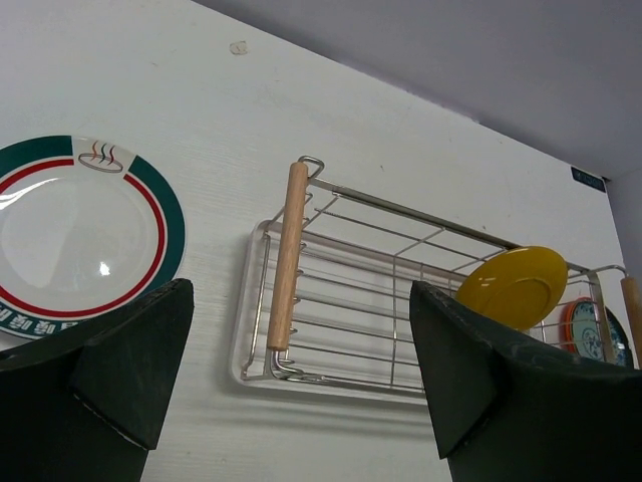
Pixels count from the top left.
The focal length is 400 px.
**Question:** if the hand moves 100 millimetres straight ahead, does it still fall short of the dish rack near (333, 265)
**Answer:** yes

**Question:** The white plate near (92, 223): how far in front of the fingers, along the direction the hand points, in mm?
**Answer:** roughly 178 millimetres

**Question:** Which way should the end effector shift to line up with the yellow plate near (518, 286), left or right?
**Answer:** right

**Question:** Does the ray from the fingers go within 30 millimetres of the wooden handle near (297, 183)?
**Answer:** no

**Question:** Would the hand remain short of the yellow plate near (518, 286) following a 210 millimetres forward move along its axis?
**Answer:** no

